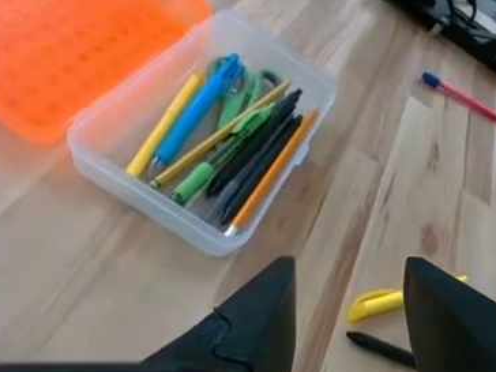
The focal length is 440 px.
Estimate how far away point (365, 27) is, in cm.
58.7
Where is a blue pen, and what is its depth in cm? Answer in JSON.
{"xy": [229, 71], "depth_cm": 38.2}
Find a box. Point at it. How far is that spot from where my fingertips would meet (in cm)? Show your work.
Where the fingertips would meet: at (357, 281), depth ≈ 11.0 cm
Box: at (109, 131), depth ≈ 31.5 cm
Ahead = object depth - fingertip depth = 31.5 - 11.0 = 20.5 cm
Right of the fingertips ≈ -15.8 cm
Down from the fingertips ≈ -7.1 cm
Straight-line distance = sqrt(ahead^2 + right^2 + down^2) = sqrt(20.5^2 + (-15.8)^2 + (-7.1)^2) = 26.8 cm
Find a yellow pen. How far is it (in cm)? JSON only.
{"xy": [196, 79], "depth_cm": 37.6}
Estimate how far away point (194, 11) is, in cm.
40.9
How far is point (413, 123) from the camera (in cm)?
51.7
